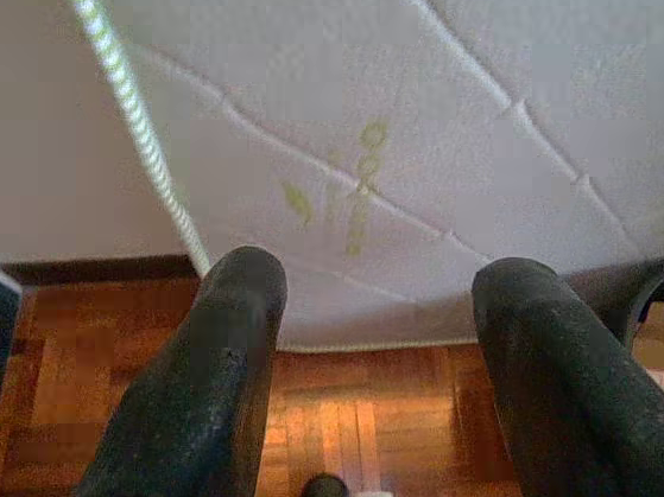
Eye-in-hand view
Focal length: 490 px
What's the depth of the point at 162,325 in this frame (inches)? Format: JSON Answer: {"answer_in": 27.8}
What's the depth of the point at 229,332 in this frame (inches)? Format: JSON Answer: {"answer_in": 2.8}
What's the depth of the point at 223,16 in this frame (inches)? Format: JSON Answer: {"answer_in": 7.3}
